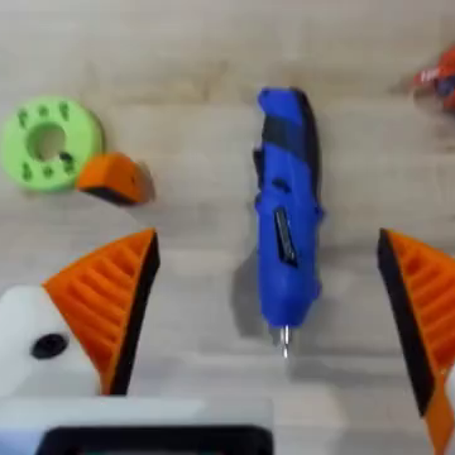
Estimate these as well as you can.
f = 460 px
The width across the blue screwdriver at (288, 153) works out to 0.050 m.
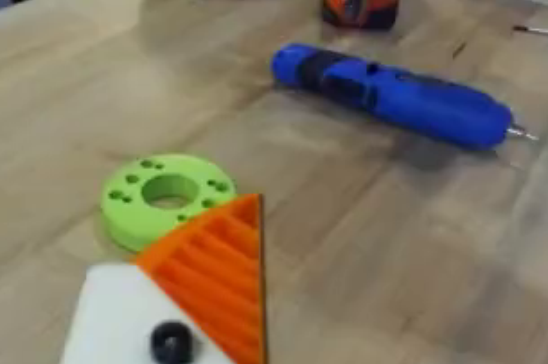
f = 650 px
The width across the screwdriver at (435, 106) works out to 0.041 m.
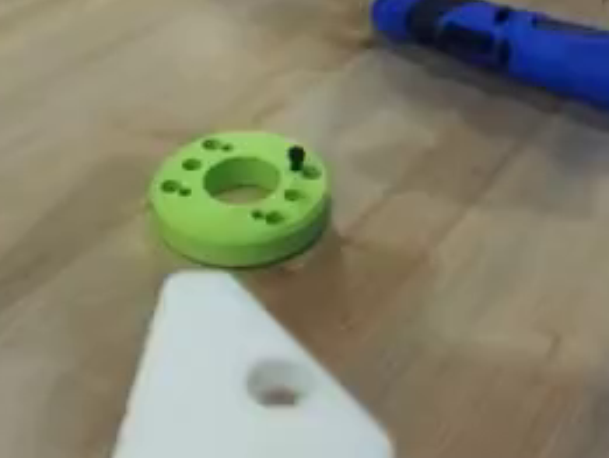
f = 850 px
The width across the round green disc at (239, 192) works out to 0.088 m.
